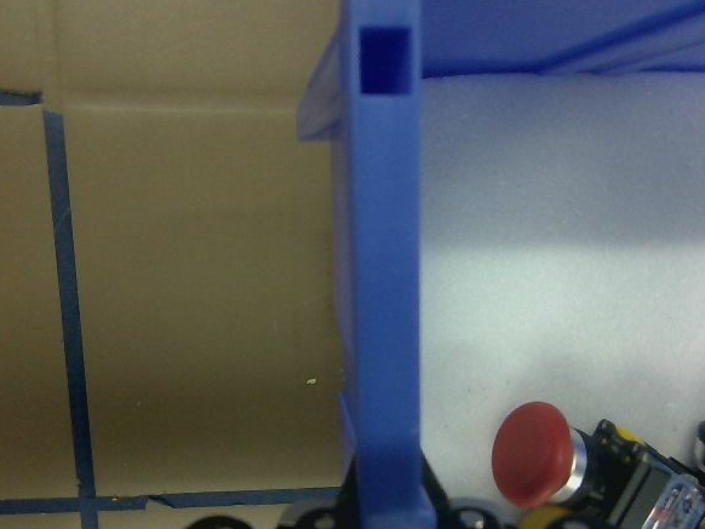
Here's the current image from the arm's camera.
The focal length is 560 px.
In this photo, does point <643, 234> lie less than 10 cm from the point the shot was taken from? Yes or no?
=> No.
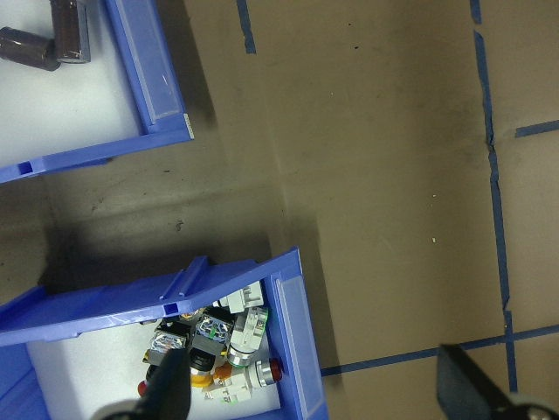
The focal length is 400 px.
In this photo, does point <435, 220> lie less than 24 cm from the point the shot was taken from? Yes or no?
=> No.
